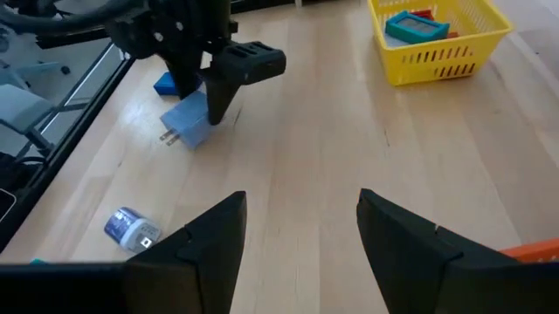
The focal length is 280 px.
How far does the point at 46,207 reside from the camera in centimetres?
31.6

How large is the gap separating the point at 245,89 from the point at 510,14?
1.147ft

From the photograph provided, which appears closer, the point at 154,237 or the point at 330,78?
the point at 154,237

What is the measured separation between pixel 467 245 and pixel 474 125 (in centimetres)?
24.9

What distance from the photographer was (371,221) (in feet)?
0.302

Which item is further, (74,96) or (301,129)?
(74,96)

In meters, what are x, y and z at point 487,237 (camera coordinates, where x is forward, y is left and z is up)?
(0.200, -0.150, -0.059)

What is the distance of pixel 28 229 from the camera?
0.300 metres

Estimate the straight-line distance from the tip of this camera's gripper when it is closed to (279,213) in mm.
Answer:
143

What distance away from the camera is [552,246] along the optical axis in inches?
5.70

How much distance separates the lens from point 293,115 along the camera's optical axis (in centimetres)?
32.3

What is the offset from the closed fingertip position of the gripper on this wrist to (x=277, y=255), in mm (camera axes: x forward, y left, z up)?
(116, 11, -61)

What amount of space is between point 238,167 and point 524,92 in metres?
0.292

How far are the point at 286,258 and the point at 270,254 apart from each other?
0.046 feet

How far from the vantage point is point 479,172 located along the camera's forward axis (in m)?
0.232

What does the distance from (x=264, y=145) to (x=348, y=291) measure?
16.3 cm

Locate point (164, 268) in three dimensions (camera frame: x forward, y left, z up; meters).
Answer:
(0.047, 0.019, -0.019)

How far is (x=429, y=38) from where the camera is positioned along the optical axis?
1.008ft

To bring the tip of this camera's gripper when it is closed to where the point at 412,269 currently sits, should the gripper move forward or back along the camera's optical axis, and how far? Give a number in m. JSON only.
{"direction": "back", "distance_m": 0.040}

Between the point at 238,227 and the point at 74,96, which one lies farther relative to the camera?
the point at 74,96

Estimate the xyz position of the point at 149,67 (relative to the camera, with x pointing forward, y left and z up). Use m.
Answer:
(0.473, 0.216, 0.147)

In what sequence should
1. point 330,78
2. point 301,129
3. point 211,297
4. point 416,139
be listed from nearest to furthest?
point 211,297, point 416,139, point 301,129, point 330,78

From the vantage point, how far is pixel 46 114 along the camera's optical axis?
654 millimetres

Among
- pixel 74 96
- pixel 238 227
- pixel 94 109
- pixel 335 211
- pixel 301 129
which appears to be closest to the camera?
pixel 238 227

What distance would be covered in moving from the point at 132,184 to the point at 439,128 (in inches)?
12.67

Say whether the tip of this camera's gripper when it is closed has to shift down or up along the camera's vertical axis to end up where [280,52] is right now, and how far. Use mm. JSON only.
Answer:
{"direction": "up", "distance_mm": 101}

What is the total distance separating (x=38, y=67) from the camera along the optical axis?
2.550 metres
